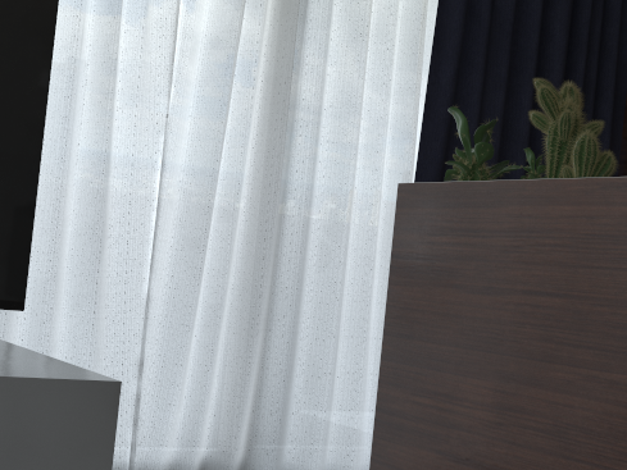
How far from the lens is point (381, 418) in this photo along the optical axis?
294 centimetres

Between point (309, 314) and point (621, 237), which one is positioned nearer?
point (621, 237)

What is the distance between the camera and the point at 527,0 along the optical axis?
4112 millimetres

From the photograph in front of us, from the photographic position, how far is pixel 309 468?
12.2 ft

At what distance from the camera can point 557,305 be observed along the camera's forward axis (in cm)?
245

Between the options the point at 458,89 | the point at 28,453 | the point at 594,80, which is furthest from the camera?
the point at 594,80

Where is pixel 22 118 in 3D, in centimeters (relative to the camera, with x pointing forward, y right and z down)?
(185, -48, -19)

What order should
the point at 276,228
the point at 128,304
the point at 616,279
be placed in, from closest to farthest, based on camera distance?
the point at 616,279 → the point at 128,304 → the point at 276,228

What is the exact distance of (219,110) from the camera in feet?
11.4

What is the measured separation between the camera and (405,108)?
12.7ft

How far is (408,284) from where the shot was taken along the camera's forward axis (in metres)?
2.91

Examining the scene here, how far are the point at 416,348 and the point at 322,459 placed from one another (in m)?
1.01

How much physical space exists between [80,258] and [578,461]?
1606mm

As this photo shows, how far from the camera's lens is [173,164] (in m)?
3.45

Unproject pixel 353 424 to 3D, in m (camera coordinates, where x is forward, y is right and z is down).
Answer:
(3.80, 0.13, 0.64)

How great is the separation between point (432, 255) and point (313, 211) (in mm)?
977

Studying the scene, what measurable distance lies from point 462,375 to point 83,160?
1.32 metres

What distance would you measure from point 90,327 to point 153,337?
0.74 feet

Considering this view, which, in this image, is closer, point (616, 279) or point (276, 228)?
point (616, 279)

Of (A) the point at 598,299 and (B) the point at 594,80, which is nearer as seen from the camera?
(A) the point at 598,299

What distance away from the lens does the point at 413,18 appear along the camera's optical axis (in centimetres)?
389

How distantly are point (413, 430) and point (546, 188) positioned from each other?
72 centimetres

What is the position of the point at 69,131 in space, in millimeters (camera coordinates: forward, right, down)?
(3256, -702, -299)
